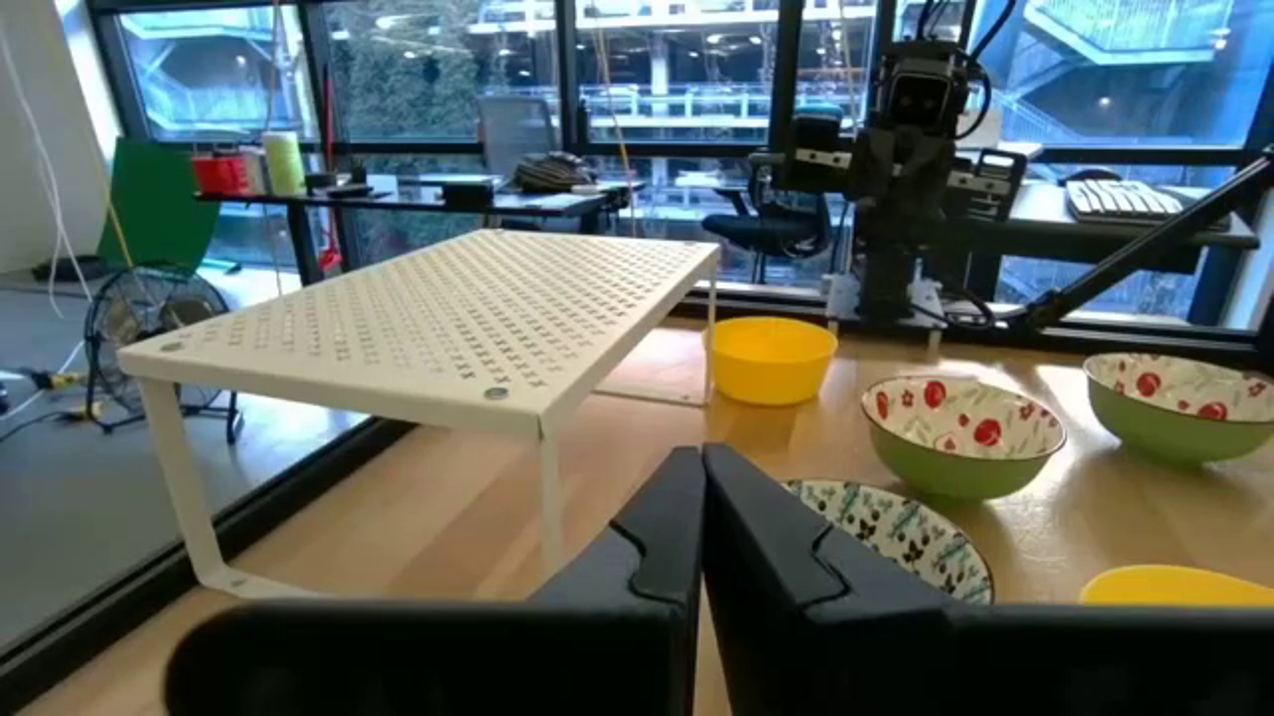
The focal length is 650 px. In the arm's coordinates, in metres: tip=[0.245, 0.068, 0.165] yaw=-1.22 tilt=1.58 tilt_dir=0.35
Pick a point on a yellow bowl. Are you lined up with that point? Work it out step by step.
Yellow bowl: at (785, 374)
Where the gripper would land if lowered vertically: below the image
Gap right in the image ≈ 0.111 m
Gap up in the image ≈ 0.408 m
Image right, in the arm's axes = (cos(yaw), sin(yaw)) = (cos(-1.22), sin(-1.22)) = (0.344, -0.939)
Image up, in the arm's axes = (-sin(yaw), cos(yaw)) = (0.939, 0.344)
Move = gap right × image right + gap up × image up = 0.111 × (0.344, -0.939) + 0.408 × (0.939, 0.344) = (0.421, 0.036) m
Target = tip + move = (0.245, 0.068) + (0.421, 0.036) = (0.666, 0.104) m
Length of the move = √(0.421² + 0.036²) = 0.423 m
Lined up (within 0.02 m)? 0.423 ≥ 0.02, so no
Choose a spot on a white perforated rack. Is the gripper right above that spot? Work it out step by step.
White perforated rack: at (466, 337)
Where the gripper would land if lowered vertically: below the image
Gap right in the image ≈ -0.094 m
Gap up in the image ≈ 0.198 m
Image right, in the arm's axes = (cos(yaw), sin(yaw)) = (cos(-1.22), sin(-1.22)) = (0.344, -0.939)
Image up, in the arm's axes = (-sin(yaw), cos(yaw)) = (0.939, 0.344)
Move = gap right × image right + gap up × image up = -0.094 × (0.344, -0.939) + 0.198 × (0.939, 0.344) = (0.154, 0.156) m
Target = tip + move = (0.245, 0.068) + (0.154, 0.156) = (0.399, 0.224) m
Length of the move = √(0.154² + 0.156²) = 0.219 m
Lined up (within 0.02 m)? 0.219 ≥ 0.02, so no
